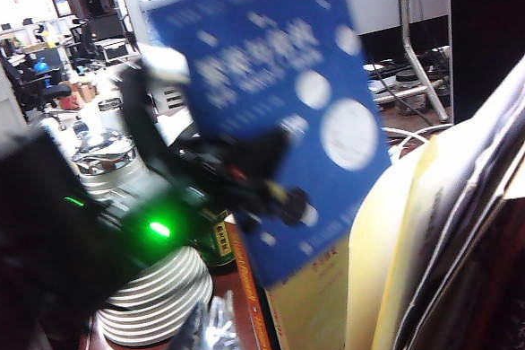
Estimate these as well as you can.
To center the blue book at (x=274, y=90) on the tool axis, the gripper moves 1.1 in to the right and 1.3 in down.
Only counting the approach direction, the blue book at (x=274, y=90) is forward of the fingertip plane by 8.2 in.
